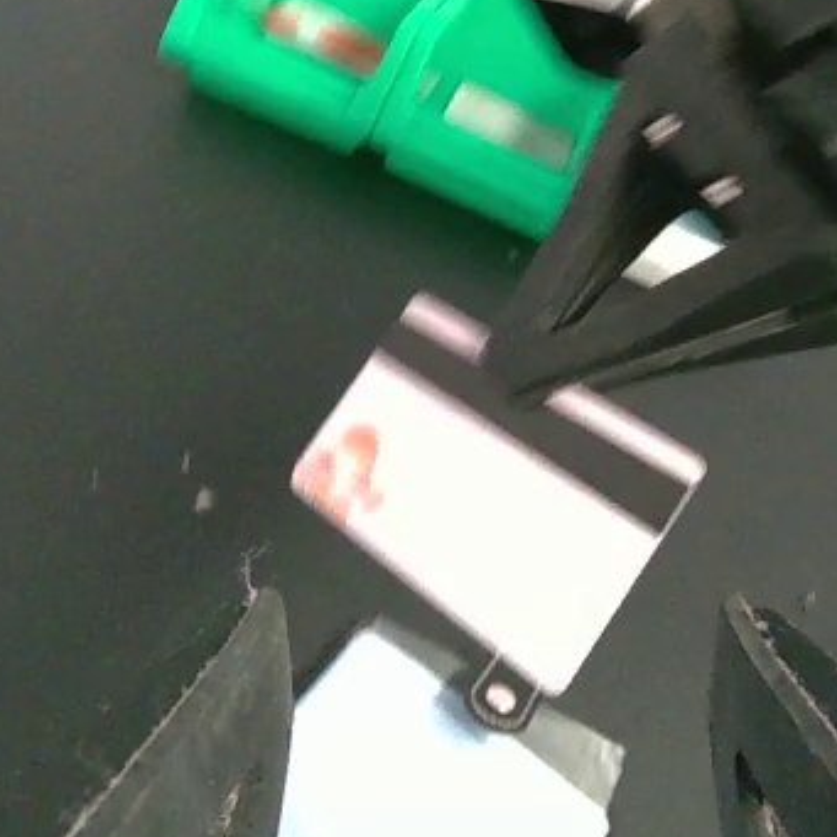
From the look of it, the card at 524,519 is 20.3 centimeters from the camera.
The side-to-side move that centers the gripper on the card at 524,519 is 0.4 centimeters right.
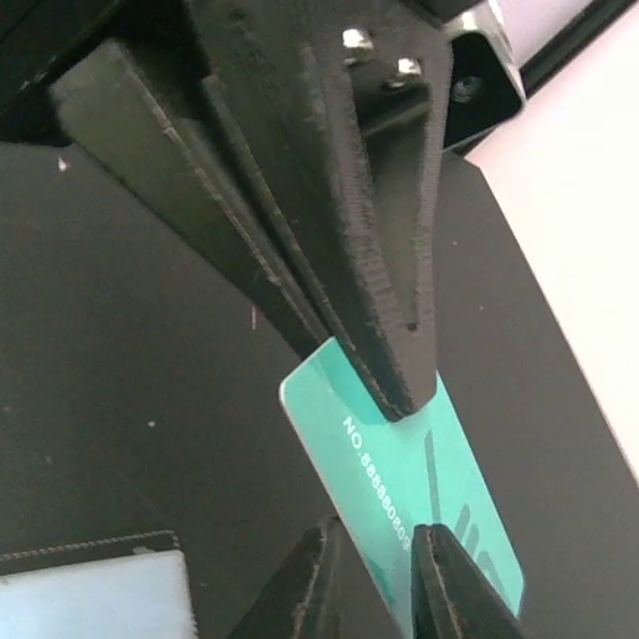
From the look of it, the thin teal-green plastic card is 10.3 centimeters from the camera.
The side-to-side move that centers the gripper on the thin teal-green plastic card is 0.3 centimeters right.
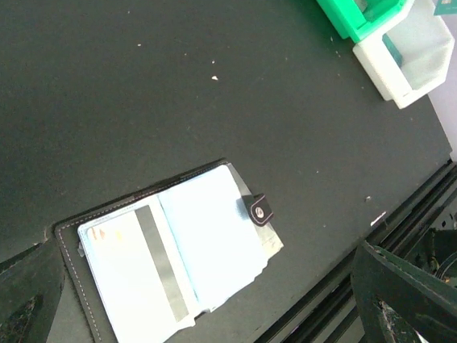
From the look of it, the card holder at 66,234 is 20.6 centimeters from the camera.
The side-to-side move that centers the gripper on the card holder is 9.4 centimeters left.
